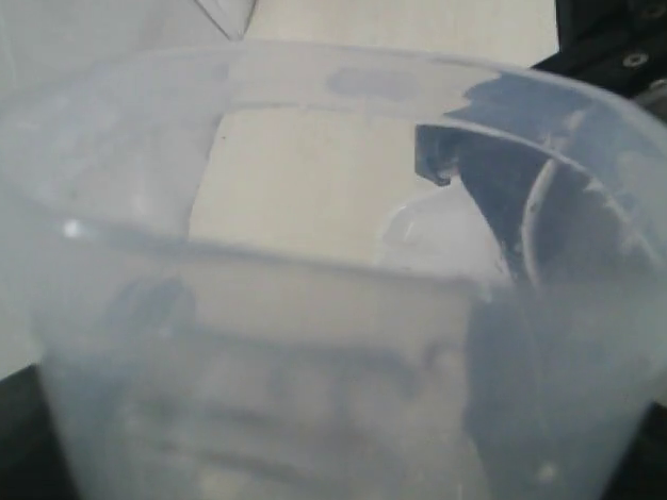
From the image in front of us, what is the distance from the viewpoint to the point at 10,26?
1.469 feet

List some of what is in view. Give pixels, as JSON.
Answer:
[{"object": "beaker", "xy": [311, 346]}]

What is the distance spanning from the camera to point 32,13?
46.7cm

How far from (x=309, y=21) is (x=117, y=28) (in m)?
0.210

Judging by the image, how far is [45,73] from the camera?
472 mm

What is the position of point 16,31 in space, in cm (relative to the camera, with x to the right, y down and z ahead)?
(-27.8, -19.2, 45.4)

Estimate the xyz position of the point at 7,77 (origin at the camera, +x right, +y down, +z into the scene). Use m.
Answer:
(-0.279, -0.149, 0.445)

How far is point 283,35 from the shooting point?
2.076 feet

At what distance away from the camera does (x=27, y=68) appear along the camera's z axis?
18.08 inches

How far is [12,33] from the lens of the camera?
45.0 centimetres

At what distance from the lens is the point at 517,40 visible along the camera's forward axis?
35.8 centimetres

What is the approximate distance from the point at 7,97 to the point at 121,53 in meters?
0.139

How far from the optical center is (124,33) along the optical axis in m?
0.557
